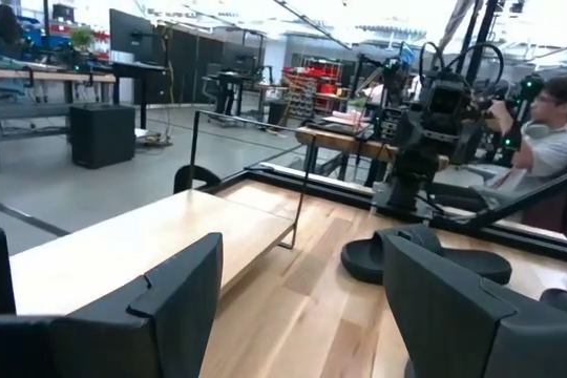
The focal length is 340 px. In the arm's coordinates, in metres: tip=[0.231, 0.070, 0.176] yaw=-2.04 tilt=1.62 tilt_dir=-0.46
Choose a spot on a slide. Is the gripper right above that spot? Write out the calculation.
Slide: at (365, 263)
Spot straight below the gripper: below the image
Offset right in the image: about 0.139 m
Offset up in the image: about 0.340 m
Image right, in the arm's axes = (cos(yaw), sin(yaw)) = (cos(-2.04), sin(-2.04)) = (-0.452, -0.892)
Image up, in the arm's axes = (-sin(yaw), cos(yaw)) = (0.892, -0.452)
Move = offset right * image right + offset up * image up = 0.139 * (-0.452, -0.892) + 0.340 * (0.892, -0.452) = (0.240, -0.278) m
Goal = tip + move = (0.231, 0.070) + (0.240, -0.278) = (0.471, -0.208) m
Length of the move = sqrt(0.240^2 + (-0.278)^2) = 0.367 m
Lined up (within 0.02 m)? 0.367 >= 0.02, so no
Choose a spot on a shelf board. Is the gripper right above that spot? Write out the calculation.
Shelf board: at (149, 252)
Spot straight below the gripper: below the image
Offset right in the image: about -0.144 m
Offset up in the image: about 0.264 m
Image right, in the arm's axes = (cos(yaw), sin(yaw)) = (cos(-2.04), sin(-2.04)) = (-0.452, -0.892)
Image up, in the arm's axes = (-sin(yaw), cos(yaw)) = (0.892, -0.452)
Move = offset right * image right + offset up * image up = -0.144 * (-0.452, -0.892) + 0.264 * (0.892, -0.452) = (0.301, 0.009) m
Goal = tip + move = (0.231, 0.070) + (0.301, 0.009) = (0.532, 0.079) m
Length of the move = sqrt(0.301^2 + 0.009^2) = 0.301 m
Lined up (within 0.02 m)? 0.301 >= 0.02, so no
